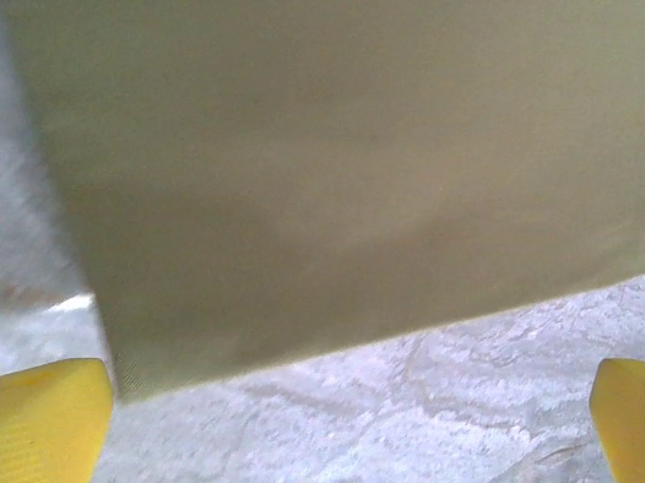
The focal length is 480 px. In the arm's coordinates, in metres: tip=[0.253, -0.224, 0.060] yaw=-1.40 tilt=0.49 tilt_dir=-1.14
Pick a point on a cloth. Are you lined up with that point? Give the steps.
Cloth: at (332, 130)
Where the gripper would land: (272, 284)
Gap right in the image ≈ 0.018 m
Gap up in the image ≈ 0.041 m
Image right, in the arm's axes = (cos(yaw), sin(yaw)) = (cos(-1.40), sin(-1.40)) = (0.170, -0.985)
Image up, in the arm's axes = (-sin(yaw), cos(yaw)) = (0.985, 0.170)
Move = gap right × image right + gap up × image up = 0.018 × (0.170, -0.985) + 0.041 × (0.985, 0.170) = (0.043, -0.011) m
New position = tip + move = (0.253, -0.224) + (0.043, -0.011) = (0.296, -0.235) m
Length of the move = √(0.043² + (-0.011)²) = 0.044 m
Lined up (within 0.02 m)? 0.044 ≥ 0.02, so no
